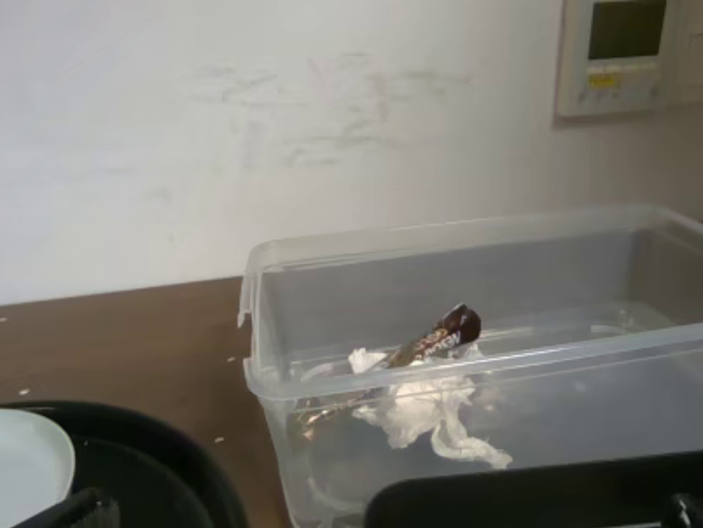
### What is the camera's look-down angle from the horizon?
Roughly 23°

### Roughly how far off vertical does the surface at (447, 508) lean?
Roughly 10°

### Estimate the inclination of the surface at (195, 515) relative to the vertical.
Roughly 82°

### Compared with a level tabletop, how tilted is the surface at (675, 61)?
Roughly 86°

